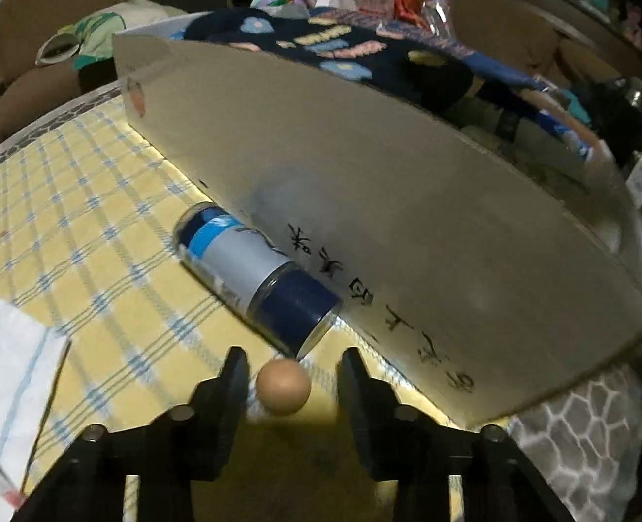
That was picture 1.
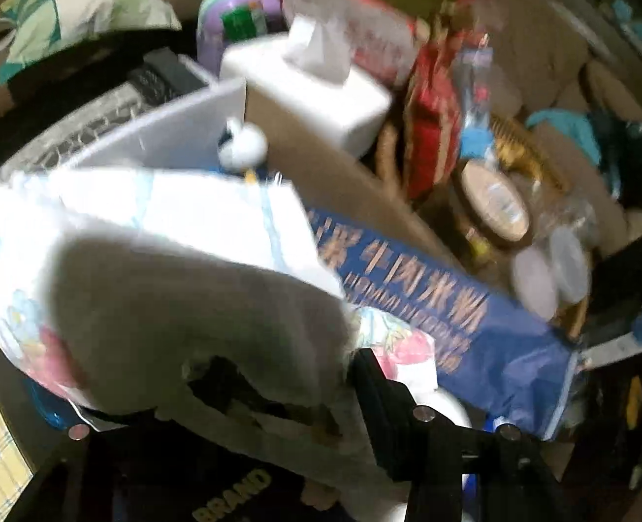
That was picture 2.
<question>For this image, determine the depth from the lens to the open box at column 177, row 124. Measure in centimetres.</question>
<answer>18.4</answer>
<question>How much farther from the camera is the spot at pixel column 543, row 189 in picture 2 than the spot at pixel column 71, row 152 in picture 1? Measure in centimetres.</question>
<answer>9.6</answer>
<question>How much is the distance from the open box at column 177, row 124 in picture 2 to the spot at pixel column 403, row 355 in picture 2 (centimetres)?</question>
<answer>20.3</answer>
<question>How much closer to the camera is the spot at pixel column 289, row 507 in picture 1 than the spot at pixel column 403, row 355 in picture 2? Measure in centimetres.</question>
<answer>3.2</answer>
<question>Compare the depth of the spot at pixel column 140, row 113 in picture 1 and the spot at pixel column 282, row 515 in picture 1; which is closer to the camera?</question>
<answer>spot at pixel column 282, row 515 in picture 1</answer>
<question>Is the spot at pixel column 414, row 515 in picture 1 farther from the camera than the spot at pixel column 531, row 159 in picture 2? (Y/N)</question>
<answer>N</answer>
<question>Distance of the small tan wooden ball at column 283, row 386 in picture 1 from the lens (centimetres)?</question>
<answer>11.4</answer>
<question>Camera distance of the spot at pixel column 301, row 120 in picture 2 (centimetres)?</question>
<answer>19.9</answer>
